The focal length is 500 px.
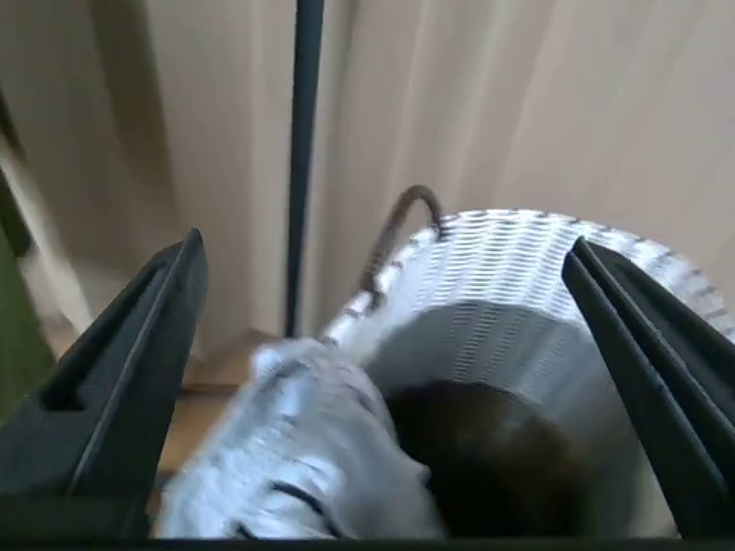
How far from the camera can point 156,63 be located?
58.3 cm

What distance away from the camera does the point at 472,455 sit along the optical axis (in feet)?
2.442

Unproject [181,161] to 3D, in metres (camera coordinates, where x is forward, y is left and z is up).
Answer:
(0.678, 0.257, 0.157)

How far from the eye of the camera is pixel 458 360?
2.289ft

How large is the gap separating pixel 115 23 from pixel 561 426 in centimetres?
77.0

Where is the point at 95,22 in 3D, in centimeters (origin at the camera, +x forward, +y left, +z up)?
(53.3, 30.0, 28.0)

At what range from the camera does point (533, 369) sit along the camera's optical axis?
70.7 cm

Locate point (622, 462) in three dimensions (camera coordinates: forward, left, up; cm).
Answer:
(62.2, -31.8, -23.4)

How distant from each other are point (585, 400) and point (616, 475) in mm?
97

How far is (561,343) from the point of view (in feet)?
2.182

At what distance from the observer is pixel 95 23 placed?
0.535m

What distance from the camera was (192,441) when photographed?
78.3cm

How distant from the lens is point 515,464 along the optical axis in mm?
739

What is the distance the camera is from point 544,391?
71.5 cm
